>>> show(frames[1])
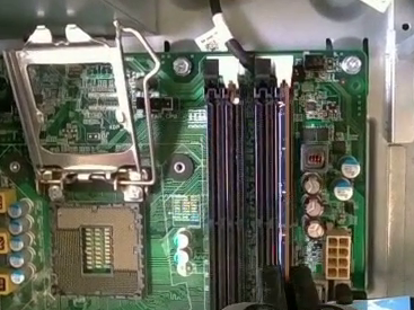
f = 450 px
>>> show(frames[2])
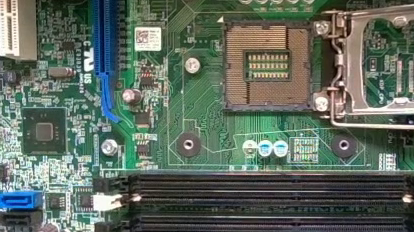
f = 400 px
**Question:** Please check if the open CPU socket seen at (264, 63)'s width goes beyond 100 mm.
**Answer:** No

